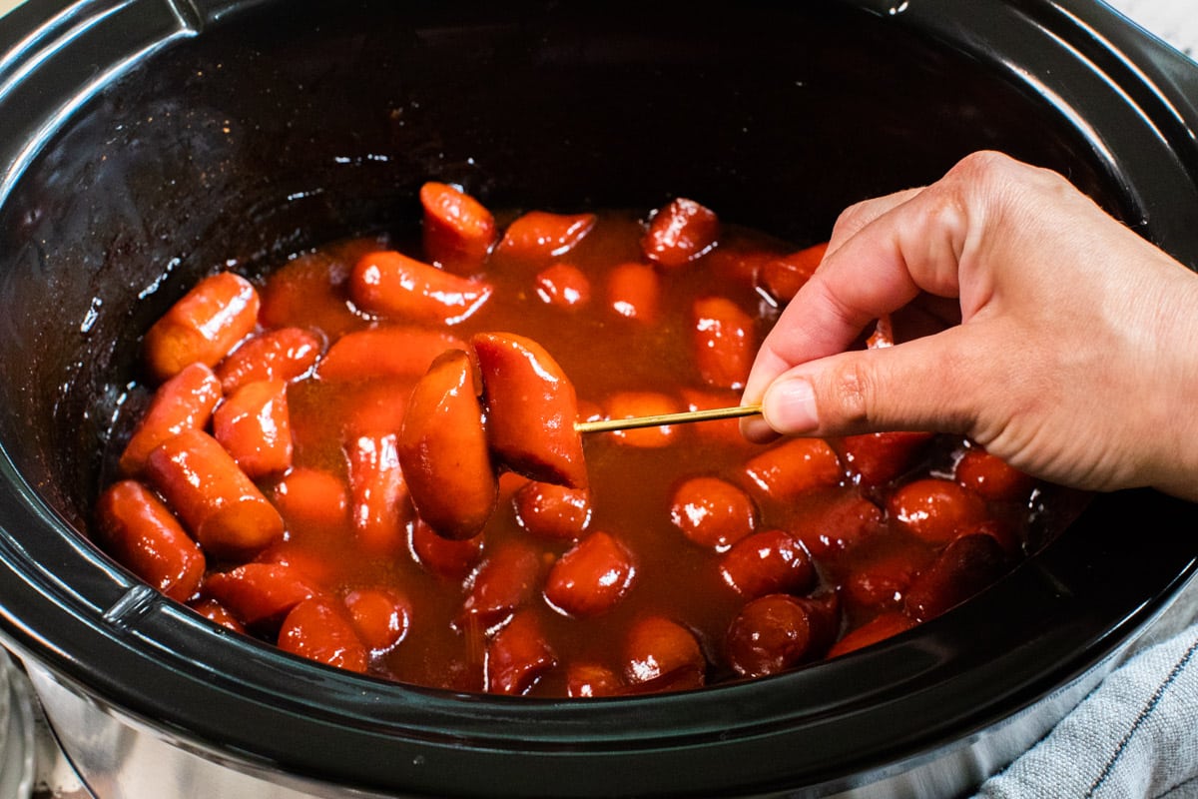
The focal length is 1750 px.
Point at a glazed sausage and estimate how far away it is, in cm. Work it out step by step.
Pixel: (448, 450)
Opposite edges: (441, 358), (455, 536)
Apparent size = sqrt((455 - 441)^2 + (536 - 358)^2) = 179 px
Real size: about 4.6 cm
Depth = focal length * real size / apparent size = 1750 * 4.6 / 179 = 45.0 cm
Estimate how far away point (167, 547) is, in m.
0.511
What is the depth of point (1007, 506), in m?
0.545
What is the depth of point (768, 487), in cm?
55.2
